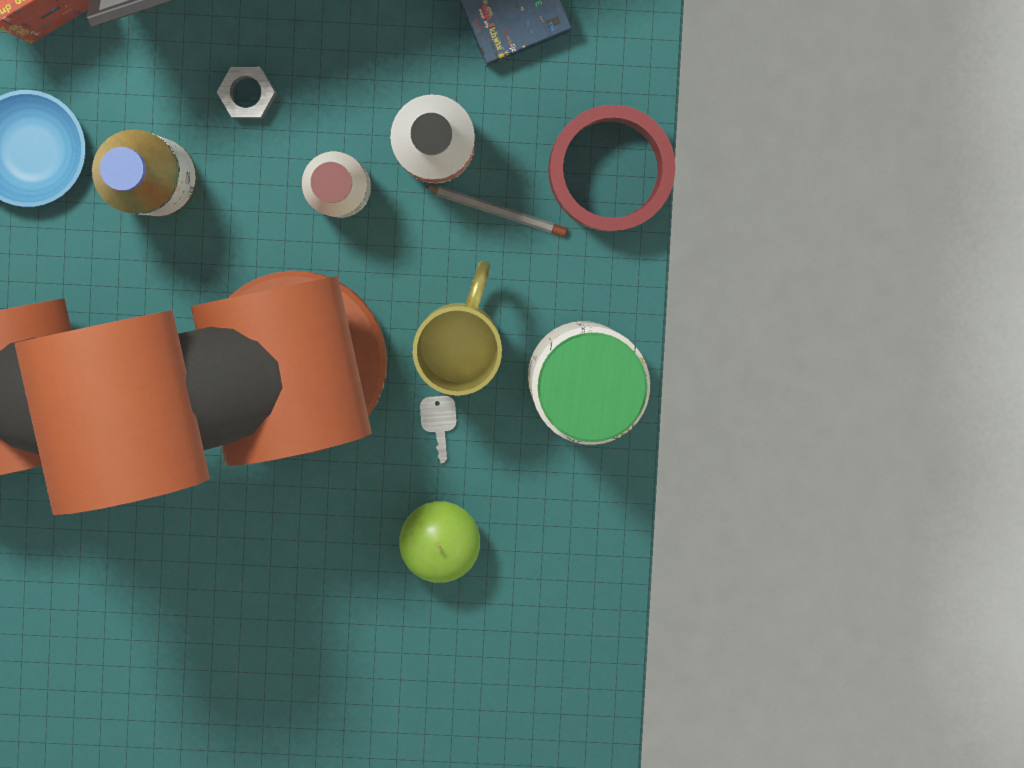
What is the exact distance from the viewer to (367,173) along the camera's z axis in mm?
1621

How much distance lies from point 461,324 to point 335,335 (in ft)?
0.585

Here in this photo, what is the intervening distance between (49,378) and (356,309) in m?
0.310

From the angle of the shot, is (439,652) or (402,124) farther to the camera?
(439,652)

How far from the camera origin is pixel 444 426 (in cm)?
163.9

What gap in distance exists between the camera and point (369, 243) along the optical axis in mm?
1633

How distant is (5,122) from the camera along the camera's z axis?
63.61 inches

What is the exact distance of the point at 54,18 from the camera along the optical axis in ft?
5.187

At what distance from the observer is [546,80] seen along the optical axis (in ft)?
5.339

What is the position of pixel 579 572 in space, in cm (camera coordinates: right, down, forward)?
(5.3, 14.9, 165.2)

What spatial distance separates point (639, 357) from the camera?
151.2cm

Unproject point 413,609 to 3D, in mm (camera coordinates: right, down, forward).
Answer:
(-78, 179, 1652)

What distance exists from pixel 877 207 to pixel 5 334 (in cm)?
116.9

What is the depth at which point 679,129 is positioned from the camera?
2356mm

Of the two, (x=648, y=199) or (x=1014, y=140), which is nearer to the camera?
(x=648, y=199)

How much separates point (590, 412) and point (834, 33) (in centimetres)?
100.0

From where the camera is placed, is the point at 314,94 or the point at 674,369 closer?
the point at 314,94
